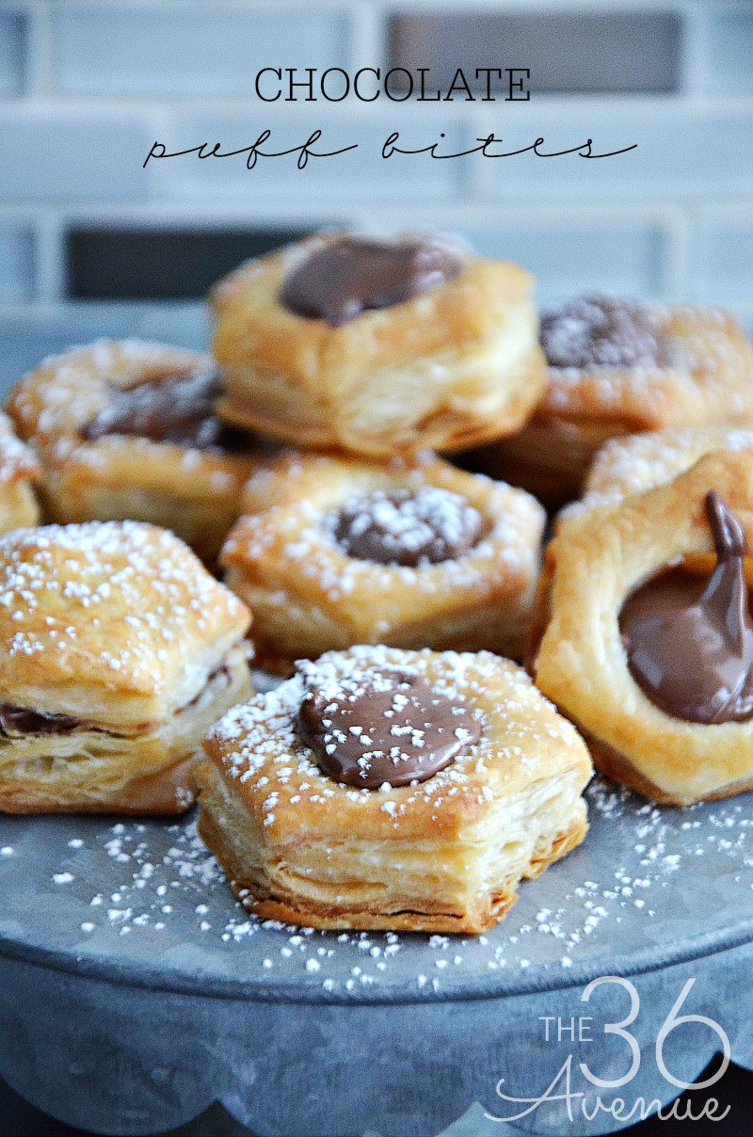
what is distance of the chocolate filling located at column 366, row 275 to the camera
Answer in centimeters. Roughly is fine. 38
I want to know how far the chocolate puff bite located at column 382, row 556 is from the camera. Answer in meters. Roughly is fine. 0.36
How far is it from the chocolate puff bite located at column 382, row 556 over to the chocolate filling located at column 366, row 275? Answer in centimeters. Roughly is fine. 6
